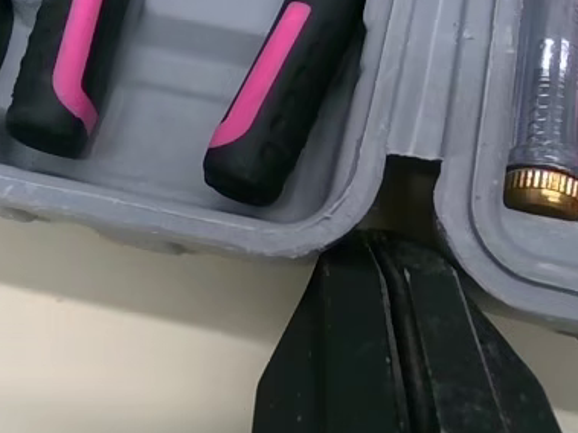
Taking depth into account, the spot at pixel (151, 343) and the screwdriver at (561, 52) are 0.081 meters apart.
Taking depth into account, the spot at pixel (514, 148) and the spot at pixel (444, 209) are 0.019 meters apart.
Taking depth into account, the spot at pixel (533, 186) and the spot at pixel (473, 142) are 0.012 meters apart.
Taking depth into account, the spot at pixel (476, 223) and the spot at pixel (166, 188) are 0.050 meters apart.
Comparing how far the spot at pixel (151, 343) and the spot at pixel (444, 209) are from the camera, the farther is the spot at pixel (151, 343).
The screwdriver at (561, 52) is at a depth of 0.093 meters.
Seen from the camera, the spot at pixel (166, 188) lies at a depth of 0.098 meters.
